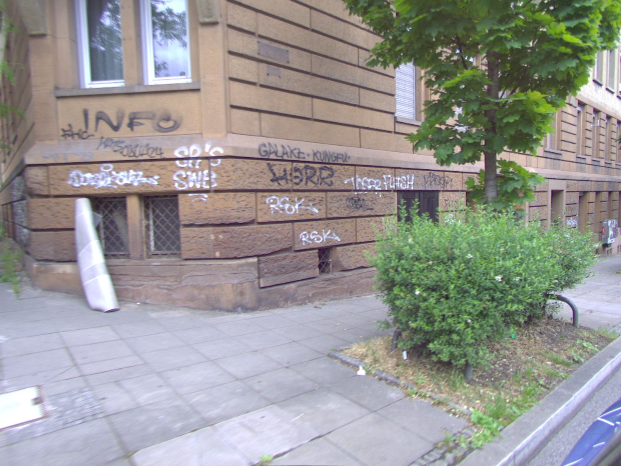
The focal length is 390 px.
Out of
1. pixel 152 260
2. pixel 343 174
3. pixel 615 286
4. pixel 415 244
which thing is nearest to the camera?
pixel 415 244

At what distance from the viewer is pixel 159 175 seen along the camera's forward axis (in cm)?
518

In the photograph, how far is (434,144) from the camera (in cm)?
438

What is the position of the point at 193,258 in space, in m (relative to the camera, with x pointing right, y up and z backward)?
(-1.60, -0.33, -5.25)

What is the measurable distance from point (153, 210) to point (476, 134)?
14.3ft

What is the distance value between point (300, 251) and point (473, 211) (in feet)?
9.18

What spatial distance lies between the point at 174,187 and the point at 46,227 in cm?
199

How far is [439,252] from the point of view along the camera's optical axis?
3231mm

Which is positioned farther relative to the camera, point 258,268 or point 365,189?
point 365,189

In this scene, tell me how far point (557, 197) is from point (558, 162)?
4.17ft

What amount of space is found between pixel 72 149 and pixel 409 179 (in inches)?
230

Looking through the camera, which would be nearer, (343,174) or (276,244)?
(276,244)

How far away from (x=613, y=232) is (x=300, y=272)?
59.2 ft

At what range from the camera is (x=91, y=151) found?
5.21 metres

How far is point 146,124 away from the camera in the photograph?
208 inches

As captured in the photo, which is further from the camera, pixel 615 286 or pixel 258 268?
pixel 615 286

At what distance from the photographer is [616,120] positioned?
19.0m

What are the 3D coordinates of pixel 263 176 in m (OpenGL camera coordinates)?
(-0.67, 0.77, -5.43)

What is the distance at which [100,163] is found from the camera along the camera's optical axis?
524cm

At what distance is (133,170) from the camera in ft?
17.1

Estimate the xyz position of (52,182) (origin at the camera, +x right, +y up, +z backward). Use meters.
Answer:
(-3.61, 0.68, -5.29)

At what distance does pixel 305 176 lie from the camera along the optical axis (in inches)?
235

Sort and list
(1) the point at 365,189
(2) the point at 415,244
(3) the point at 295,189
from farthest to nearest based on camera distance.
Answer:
(1) the point at 365,189
(3) the point at 295,189
(2) the point at 415,244
